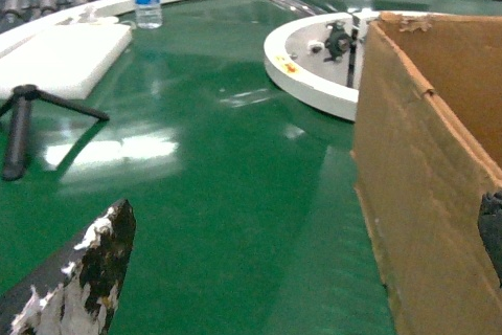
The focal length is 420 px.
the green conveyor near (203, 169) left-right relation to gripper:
left
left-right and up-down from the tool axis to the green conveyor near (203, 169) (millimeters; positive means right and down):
[-99, 255]
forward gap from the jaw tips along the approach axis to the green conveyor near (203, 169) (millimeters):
350
